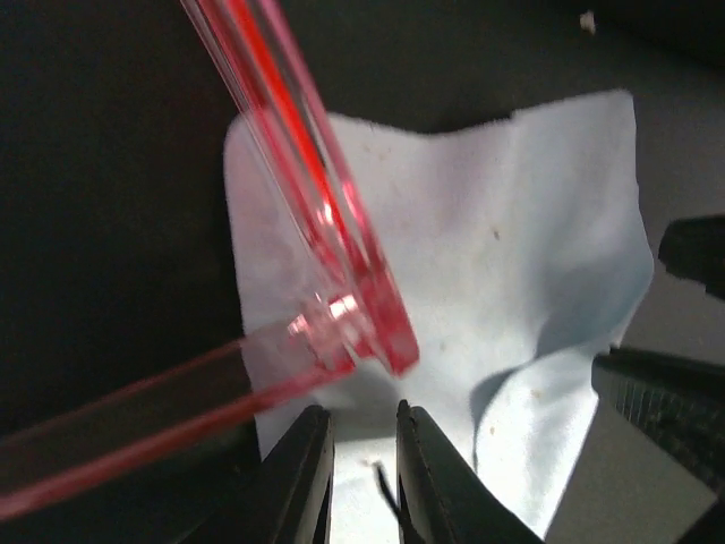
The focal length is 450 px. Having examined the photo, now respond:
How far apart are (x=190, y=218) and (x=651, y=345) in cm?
16.6

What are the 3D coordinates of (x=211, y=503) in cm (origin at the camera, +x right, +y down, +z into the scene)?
(-3.1, 4.7, 9.1)

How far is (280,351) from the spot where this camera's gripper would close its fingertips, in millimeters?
25

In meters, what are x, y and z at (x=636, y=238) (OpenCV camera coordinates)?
(0.089, -0.012, 0.145)

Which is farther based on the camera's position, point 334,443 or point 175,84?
point 334,443

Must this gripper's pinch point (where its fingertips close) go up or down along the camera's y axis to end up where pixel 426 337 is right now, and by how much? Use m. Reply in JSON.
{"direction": "up", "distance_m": 0.018}

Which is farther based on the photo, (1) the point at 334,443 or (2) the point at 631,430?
(2) the point at 631,430

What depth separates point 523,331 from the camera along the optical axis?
0.126 meters

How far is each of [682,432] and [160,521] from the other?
110mm

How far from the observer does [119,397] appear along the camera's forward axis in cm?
7.8

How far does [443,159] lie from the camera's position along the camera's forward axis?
0.102m

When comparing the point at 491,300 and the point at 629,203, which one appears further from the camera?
the point at 629,203

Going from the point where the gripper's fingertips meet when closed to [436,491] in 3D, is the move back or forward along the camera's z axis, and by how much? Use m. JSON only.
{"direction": "back", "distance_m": 0.037}

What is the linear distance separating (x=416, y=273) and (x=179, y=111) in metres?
0.059

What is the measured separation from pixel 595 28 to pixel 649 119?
0.037m

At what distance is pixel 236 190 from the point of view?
0.267 ft

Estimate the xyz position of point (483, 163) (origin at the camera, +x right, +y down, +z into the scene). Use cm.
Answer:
(2.9, -2.7, 10.8)

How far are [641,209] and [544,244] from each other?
0.153 ft

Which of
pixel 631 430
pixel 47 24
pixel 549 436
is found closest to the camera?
pixel 47 24

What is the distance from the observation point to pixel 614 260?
0.463 feet

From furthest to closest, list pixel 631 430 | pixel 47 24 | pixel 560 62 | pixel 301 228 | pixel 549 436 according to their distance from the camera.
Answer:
pixel 631 430 → pixel 549 436 → pixel 560 62 → pixel 301 228 → pixel 47 24

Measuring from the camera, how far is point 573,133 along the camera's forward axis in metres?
0.122

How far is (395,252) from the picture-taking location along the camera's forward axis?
101mm

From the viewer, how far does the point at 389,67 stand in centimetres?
9.2

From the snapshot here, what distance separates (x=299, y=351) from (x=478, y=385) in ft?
0.180

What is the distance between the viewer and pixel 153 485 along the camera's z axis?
0.276 feet

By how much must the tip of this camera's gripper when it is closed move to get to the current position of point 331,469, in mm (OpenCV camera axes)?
(-8, 11, 4)
